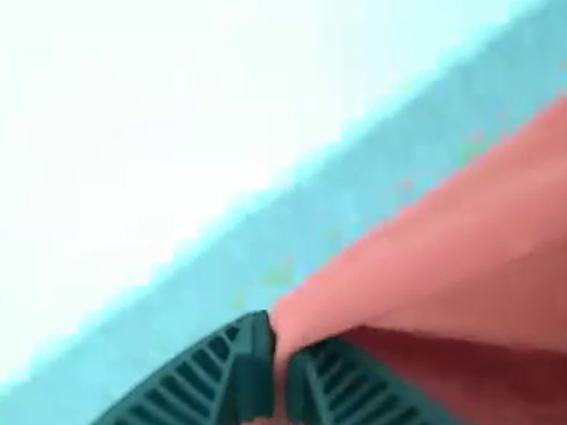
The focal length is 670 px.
camera to the spot at (x=258, y=9) distance pls
Use centimeters. A rough figure will do.
=> About 46 centimetres.
How far is the spot at (x=196, y=30) from where the picture was taken in centimeters? A rough figure will do.
=> It's about 46 centimetres away.
Can you estimate how far the spot at (x=271, y=294) is from the spot at (x=14, y=104) in centimeters? A rough figure will do.
=> Straight line: 22 centimetres.
How far away does the spot at (x=271, y=294) sit from the point where this was shot in centimeters? A rough figure will do.
=> About 50 centimetres.
Camera-to-spot at (x=14, y=104) range in centimeters? A rough figure will do.
=> I'd say 45 centimetres.
How far does the spot at (x=398, y=157) lie from the point of view of this shot in centimeters? A rough figure will do.
=> Somewhere near 50 centimetres.
Camera-to-spot at (x=69, y=181) range in centimeters? A rough figure will do.
=> 50 centimetres, roughly.
